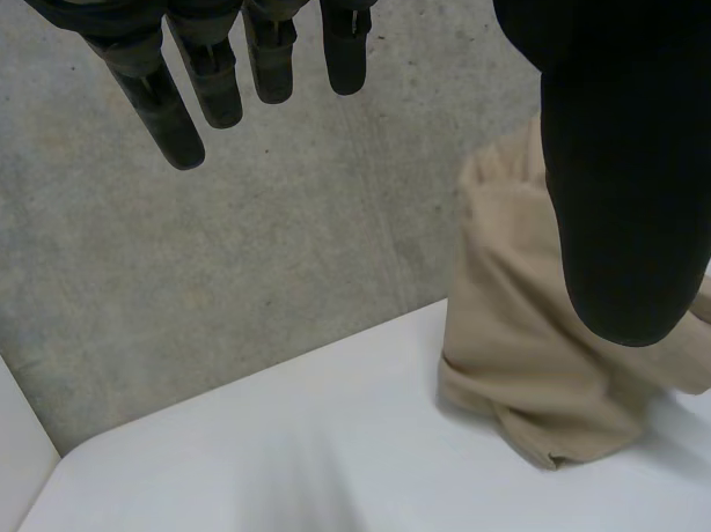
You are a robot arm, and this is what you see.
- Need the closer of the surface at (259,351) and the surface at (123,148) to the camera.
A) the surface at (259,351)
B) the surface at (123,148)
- B
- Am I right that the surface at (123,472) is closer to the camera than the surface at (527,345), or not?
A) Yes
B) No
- B
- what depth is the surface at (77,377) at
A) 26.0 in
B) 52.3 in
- A
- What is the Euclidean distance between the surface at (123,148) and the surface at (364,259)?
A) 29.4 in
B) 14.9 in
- B
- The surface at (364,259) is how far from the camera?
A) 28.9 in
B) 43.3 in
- A
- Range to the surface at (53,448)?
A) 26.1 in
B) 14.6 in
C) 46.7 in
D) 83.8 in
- A
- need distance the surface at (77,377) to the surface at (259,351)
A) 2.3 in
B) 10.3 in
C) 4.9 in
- B
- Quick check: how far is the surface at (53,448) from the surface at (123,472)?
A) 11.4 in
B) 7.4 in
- B
